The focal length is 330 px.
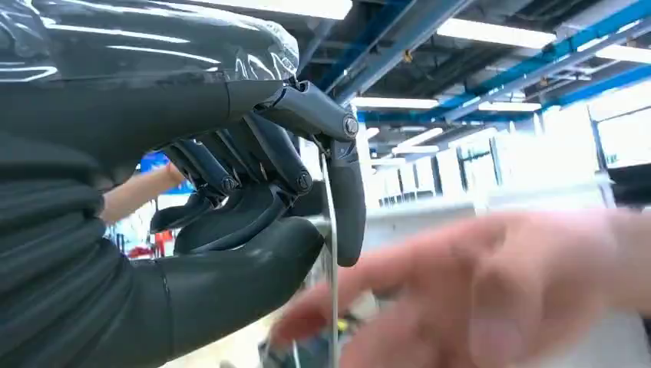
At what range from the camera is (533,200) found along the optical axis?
1.109 feet

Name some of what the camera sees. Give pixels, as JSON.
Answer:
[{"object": "card", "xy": [328, 192]}]
